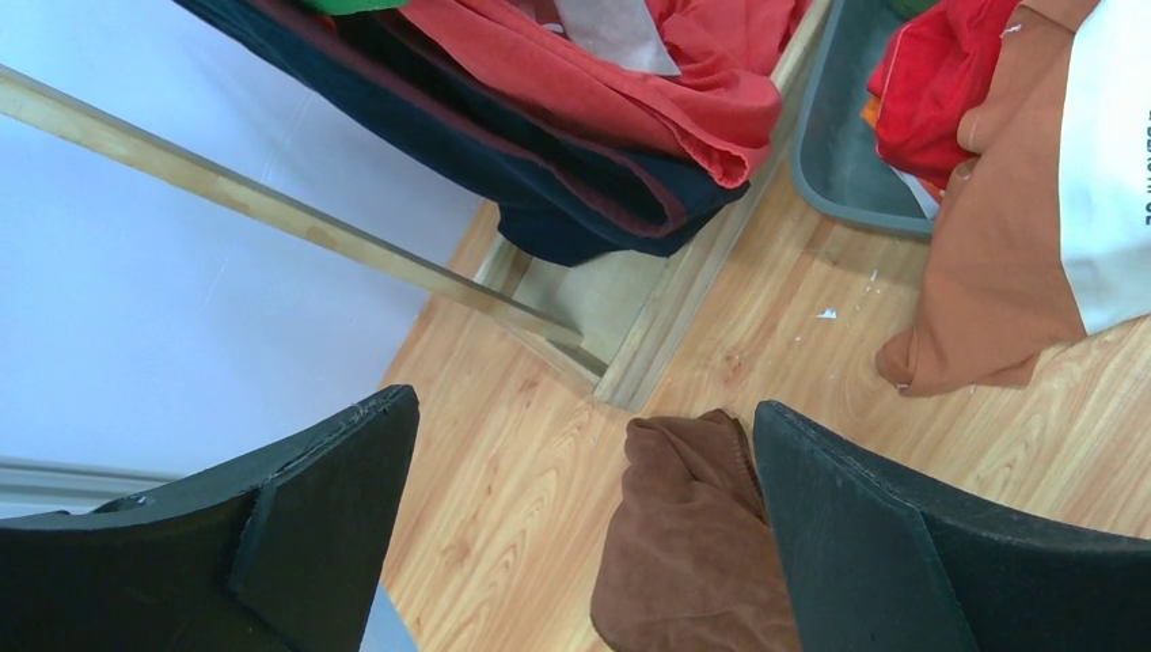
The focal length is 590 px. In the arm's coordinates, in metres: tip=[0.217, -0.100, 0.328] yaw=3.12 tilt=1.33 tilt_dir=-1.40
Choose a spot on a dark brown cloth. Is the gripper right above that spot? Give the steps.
Dark brown cloth: at (686, 545)
Going straight down, the gripper lands at: (893, 511)
Offset right in the picture ≈ -0.123 m
Offset up in the picture ≈ -0.022 m
Picture right, in the arm's axes = (cos(yaw), sin(yaw)) = (cos(3.12), sin(3.12)) = (-1.000, 0.022)
Picture up, in the arm's axes = (-sin(yaw), cos(yaw)) = (-0.022, -1.000)
Move = offset right × picture right + offset up × picture up = -0.123 × (-1.000, 0.022) + (-0.022) × (-0.022, -1.000) = (0.123, 0.019) m
Target = tip + move = (0.217, -0.100) + (0.123, 0.019) = (0.340, -0.081) m
Distance to move = √(0.123² + 0.019²) = 0.124 m
Lined up (within 0.02 m)? 0.124 ≥ 0.02, so no
